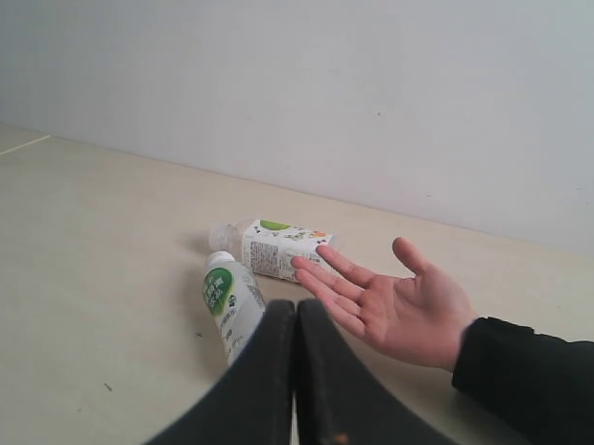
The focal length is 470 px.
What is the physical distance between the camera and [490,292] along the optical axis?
0.63 metres

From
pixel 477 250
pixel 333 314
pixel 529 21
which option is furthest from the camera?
pixel 477 250

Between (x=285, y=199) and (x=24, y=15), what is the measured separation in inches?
26.79

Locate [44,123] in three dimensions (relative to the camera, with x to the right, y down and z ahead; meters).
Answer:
(-0.599, -0.236, 1.119)

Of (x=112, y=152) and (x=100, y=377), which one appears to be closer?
(x=100, y=377)

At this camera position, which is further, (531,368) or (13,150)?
(13,150)

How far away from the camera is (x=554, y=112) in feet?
2.09

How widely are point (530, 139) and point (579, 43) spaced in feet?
0.44

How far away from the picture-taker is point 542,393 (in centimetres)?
35.6

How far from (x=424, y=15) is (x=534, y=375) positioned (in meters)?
0.49

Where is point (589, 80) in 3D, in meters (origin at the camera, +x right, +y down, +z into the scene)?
(0.371, -0.181, 0.602)

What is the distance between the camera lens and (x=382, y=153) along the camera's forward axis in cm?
77.7

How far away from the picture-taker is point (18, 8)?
0.97 metres

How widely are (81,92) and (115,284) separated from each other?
573 mm

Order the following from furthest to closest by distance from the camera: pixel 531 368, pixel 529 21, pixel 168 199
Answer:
pixel 168 199, pixel 529 21, pixel 531 368

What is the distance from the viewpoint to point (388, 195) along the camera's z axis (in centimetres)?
81.1

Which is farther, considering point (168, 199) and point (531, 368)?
point (168, 199)

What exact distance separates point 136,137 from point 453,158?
0.65 m

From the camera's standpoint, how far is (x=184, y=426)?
67mm

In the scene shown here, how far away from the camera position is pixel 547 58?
0.61m

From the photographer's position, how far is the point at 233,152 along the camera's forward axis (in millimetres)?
914

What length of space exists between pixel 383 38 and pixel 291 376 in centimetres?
67.2

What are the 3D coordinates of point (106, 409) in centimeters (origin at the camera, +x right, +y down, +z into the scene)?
(-18.2, 17.9, 46.4)
